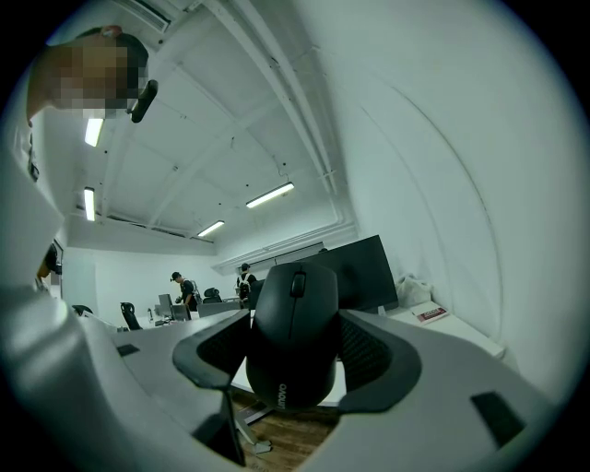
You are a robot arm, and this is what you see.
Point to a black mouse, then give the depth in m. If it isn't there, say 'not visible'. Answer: 295,336, 0.07 meters
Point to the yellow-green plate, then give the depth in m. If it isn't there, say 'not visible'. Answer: not visible
